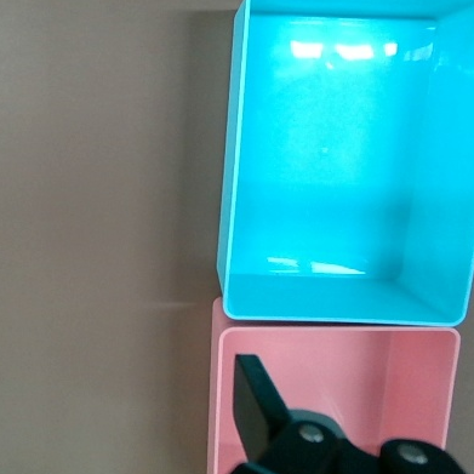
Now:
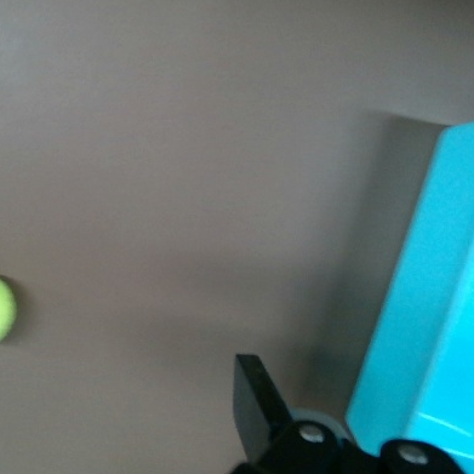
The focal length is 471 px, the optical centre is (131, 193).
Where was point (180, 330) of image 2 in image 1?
[66, 230]
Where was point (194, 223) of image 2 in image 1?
[53, 140]
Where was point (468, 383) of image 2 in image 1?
[310, 219]
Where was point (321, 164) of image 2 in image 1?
[143, 66]
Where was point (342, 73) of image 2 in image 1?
out of view
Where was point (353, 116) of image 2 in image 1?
[159, 20]
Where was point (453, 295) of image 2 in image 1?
[236, 143]
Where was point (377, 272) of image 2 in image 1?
[213, 145]
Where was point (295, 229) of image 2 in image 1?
[136, 126]
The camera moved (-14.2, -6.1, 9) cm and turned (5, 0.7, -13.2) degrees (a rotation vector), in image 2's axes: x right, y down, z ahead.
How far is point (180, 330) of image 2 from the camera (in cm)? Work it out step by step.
Same point in image 1: (66, 230)
Lens distortion: small
With the camera's turn undone = (66, 230) rotated by (-5, -0.7, 13.2) degrees = (48, 255)
Parallax in x = 48 - 180 = -132 px
Pixels from centre = 48 - 131 = -83 px
Depth = (focal length × move right - pixels from centre × move ahead) / parallax = (471 × (-14.2) - (-83) × 9) / (-132) = (-6688.2 - (-747)) / (-132) = -5941.2 / (-132) = 45.0 cm
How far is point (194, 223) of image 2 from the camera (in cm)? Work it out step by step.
Same point in image 1: (53, 140)
Lens distortion: small
With the camera's turn undone = (53, 140) rotated by (-5, -0.7, 13.2) degrees = (57, 164)
Parallax in x = 57 - 194 = -137 px
Pixels from centre = 57 - 131 = -74 px
Depth = (focal length × move right - pixels from centre × move ahead) / parallax = (471 × (-14.2) - (-74) × 9) / (-137) = (-6688.2 - (-666)) / (-137) = -6022.2 / (-137) = 44.0 cm
